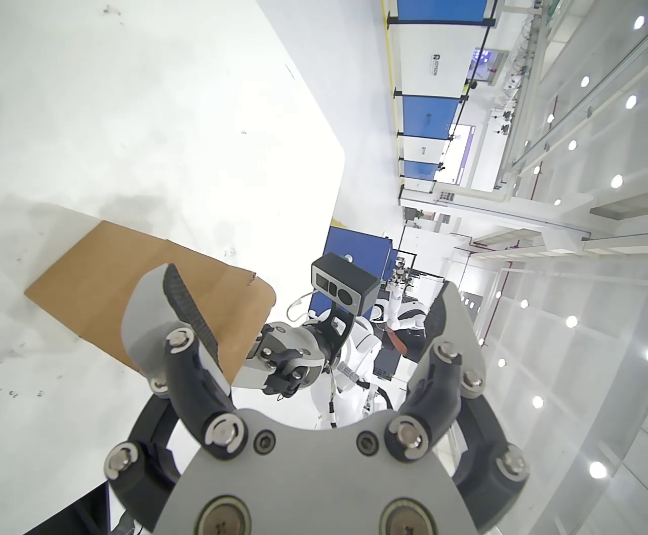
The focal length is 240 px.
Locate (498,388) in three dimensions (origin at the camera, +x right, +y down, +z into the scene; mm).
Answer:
(5464, 3414, 6931)

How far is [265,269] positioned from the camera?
1.539 ft

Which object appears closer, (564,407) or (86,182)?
(86,182)

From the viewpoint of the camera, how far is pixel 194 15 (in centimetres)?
21.4

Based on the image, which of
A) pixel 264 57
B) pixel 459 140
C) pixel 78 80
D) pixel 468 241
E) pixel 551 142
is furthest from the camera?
pixel 468 241

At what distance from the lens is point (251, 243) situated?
1.332 feet

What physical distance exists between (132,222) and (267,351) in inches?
6.97

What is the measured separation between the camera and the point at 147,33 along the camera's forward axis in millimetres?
185

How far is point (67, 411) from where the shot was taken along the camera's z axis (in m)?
0.208

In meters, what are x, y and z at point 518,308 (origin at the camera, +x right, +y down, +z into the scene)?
(6.152, 1.035, 7.105)

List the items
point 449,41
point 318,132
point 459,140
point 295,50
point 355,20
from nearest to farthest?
point 318,132 → point 295,50 → point 355,20 → point 449,41 → point 459,140

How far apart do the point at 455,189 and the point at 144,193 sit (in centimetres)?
754.7

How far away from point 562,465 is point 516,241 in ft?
18.917

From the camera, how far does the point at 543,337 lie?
20.192 ft

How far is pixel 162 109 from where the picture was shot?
22.0 centimetres

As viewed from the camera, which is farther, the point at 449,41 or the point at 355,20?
the point at 449,41

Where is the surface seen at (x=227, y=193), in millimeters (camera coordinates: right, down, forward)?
(-120, -109, 327)

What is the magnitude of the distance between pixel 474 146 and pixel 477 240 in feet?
8.632

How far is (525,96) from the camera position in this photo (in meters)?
5.448

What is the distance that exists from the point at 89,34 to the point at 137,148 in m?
0.085

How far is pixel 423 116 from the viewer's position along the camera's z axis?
163.01 inches

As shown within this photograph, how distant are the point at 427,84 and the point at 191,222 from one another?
4.525 meters

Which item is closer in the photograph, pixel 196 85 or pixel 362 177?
pixel 196 85
